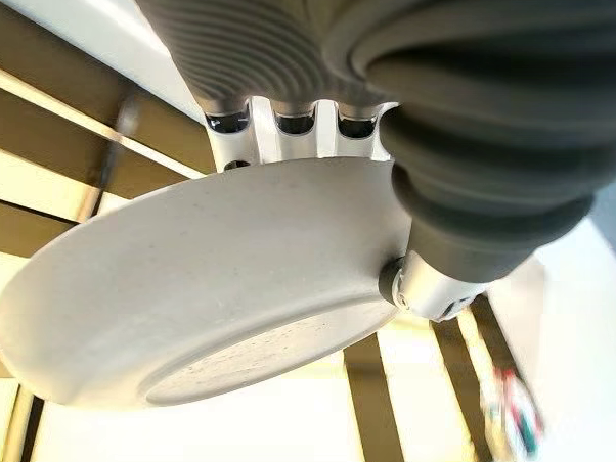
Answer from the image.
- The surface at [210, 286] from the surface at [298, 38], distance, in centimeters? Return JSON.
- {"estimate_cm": 7}
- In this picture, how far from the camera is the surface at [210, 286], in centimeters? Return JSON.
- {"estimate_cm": 10}
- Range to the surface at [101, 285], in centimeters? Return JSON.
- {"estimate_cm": 10}
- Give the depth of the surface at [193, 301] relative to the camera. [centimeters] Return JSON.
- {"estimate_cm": 10}
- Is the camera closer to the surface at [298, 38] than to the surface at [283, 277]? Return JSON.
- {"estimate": true}
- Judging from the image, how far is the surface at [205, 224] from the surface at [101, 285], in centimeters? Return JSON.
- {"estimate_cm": 4}
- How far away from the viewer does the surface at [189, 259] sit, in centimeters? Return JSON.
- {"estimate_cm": 9}
